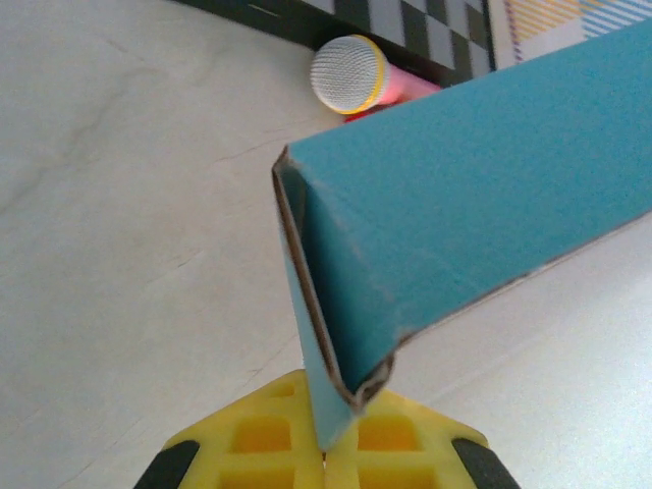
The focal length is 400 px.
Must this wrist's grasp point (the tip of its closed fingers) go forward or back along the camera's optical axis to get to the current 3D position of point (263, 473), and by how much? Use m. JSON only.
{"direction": "back", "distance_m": 0.035}

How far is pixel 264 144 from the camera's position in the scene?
0.853 ft

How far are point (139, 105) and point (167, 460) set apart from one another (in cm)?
19.5

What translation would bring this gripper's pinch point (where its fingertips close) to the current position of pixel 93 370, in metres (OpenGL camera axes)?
(-0.105, -0.022, -0.089)

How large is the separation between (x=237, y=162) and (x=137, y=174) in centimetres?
6.2

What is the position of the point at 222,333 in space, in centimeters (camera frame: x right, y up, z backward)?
(-5.6, -5.0, -22.8)

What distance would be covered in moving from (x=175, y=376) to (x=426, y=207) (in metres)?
0.191

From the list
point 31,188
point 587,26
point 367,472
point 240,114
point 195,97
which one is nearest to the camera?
point 367,472

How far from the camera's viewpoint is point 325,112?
30.2 centimetres

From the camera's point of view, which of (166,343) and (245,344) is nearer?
(166,343)

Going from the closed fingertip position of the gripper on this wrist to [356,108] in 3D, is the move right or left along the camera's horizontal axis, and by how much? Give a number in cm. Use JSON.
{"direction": "right", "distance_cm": 2.5}

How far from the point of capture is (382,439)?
7.1cm

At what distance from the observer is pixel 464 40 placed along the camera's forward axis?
1.268 ft

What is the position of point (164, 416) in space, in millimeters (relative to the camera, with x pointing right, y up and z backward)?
(-79, -86, -201)

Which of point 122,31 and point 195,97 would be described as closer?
point 122,31

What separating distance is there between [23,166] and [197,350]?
0.119 m

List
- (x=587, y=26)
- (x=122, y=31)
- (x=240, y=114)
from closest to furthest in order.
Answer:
(x=122, y=31) → (x=240, y=114) → (x=587, y=26)

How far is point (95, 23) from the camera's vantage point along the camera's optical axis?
7.67 inches

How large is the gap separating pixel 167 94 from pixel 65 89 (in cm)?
4.9

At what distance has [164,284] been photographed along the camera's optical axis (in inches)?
8.17

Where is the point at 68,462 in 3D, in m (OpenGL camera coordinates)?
(-0.109, -0.094, -0.172)

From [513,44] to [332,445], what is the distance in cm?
70.4

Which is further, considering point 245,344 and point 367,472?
point 245,344

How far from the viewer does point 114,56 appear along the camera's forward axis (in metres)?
0.200

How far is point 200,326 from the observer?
0.719ft

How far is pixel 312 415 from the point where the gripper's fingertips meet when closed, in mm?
23

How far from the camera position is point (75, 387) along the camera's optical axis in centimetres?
17.6
